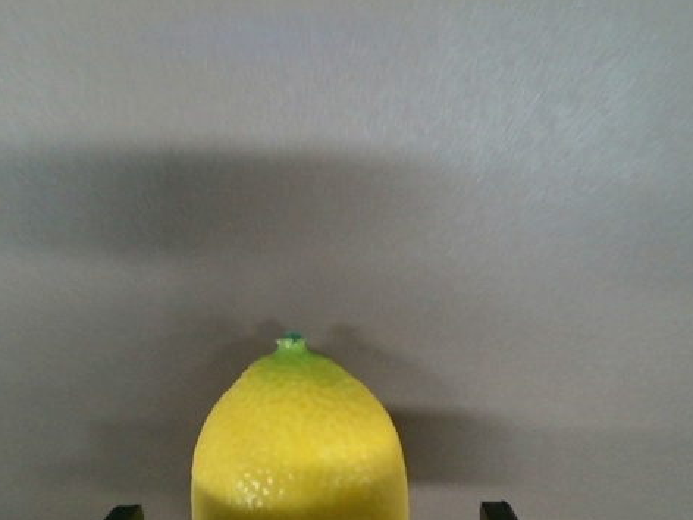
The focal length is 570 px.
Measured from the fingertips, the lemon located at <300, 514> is 1.2 inches away.
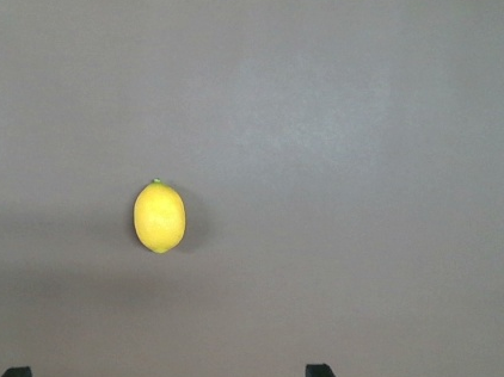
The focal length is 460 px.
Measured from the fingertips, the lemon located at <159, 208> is 15.9 inches away.
